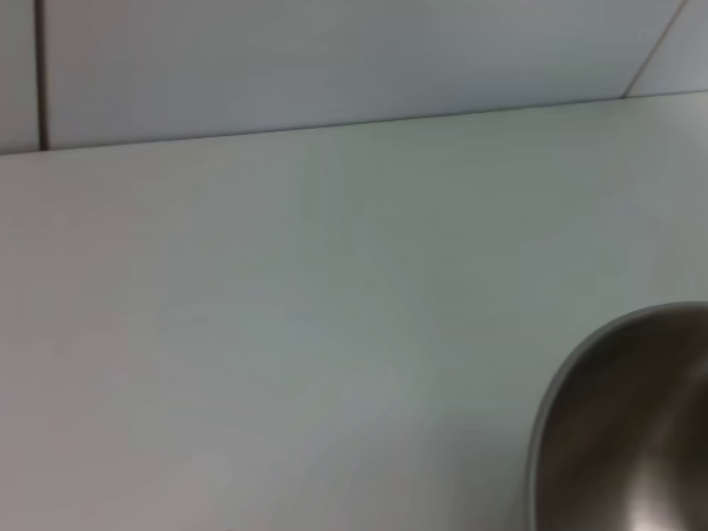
Q: camera distance: the spot at (678, 147) less than the spot at (322, 395)?
Options: Yes | No
A: No
Q: How much distance lies between the bowl at (655, 445) and the spot at (213, 156), point to point?
Options: 489 millimeters | 248 millimeters
A: 248 millimeters
Q: How far away does the bowl at (655, 445) sit from the point where this was shot?
Options: 300 millimeters | 638 millimeters
A: 300 millimeters
Q: Which is the closer of the two, the spot at (542, 351) or the spot at (457, 456)?
Options: the spot at (457, 456) | the spot at (542, 351)
A: the spot at (457, 456)
Q: Length of the straight line joining the spot at (54, 508) and the spot at (618, 77)?
Options: 222 millimeters | 446 millimeters
A: 446 millimeters
Q: Length of the straight line joining the spot at (322, 395) and the spot at (542, 351)?
Options: 114 millimeters | 224 millimeters | 856 millimeters | 438 millimeters
A: 114 millimeters
